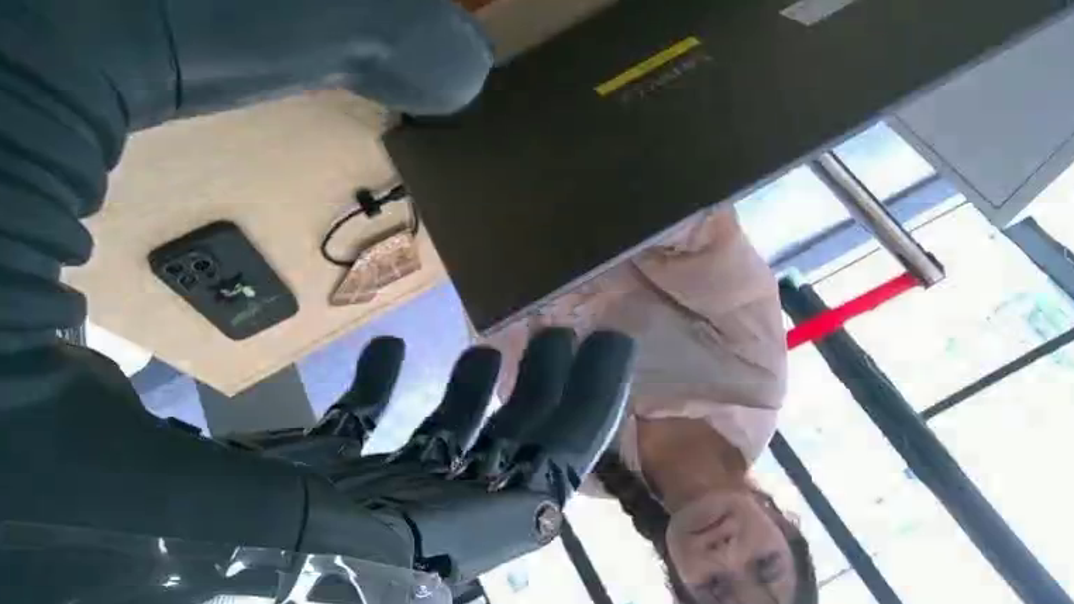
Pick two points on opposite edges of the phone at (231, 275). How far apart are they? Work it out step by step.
Real size ≈ 7.8 cm
Endpoints: (193, 307), (259, 252)
Size in pixels = sqrt((259 - 193)^2 + (307 - 252)^2) = 86 px
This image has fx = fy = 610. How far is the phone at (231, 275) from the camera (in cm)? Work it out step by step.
Depth = focal length * real size / size in pixels = 610 * 7.8 / 86 = 55.3 cm
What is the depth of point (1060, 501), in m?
3.127
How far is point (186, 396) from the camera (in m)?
1.887
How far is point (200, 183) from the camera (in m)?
0.452
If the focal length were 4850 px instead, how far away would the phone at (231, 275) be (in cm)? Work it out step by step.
Depth = focal length * real size / size in pixels = 4850 * 7.8 / 86 = 439.9 cm
